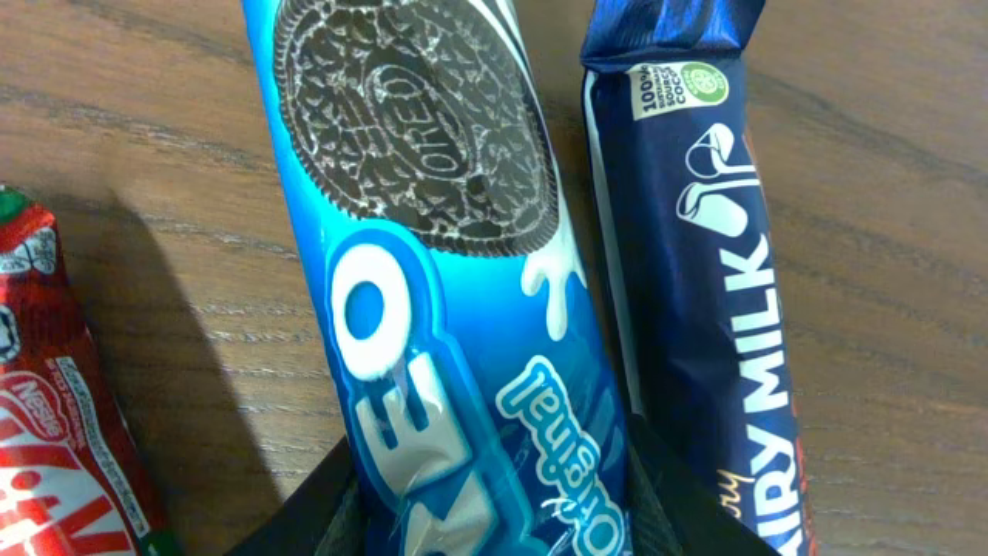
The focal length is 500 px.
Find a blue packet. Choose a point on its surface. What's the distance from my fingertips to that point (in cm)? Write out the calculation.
Where the fingertips would meet: at (488, 460), depth ≈ 9.5 cm
Blue packet: at (474, 379), depth ≈ 6.5 cm
Forward = object depth - fingertip depth = 6.5 - 9.5 = -3.0 cm
Right of the fingertips ≈ -0.2 cm
Down from the fingertips ≈ -2.1 cm
Total distance = sqrt(forward^2 + right^2 + down^2) = sqrt((-3.0)^2 + (-0.2)^2 + (-2.1)^2) = 3.7 cm
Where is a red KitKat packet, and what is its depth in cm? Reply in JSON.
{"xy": [81, 508], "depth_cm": 7.5}
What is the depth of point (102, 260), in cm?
9.5
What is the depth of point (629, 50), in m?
0.096
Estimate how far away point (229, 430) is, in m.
0.097
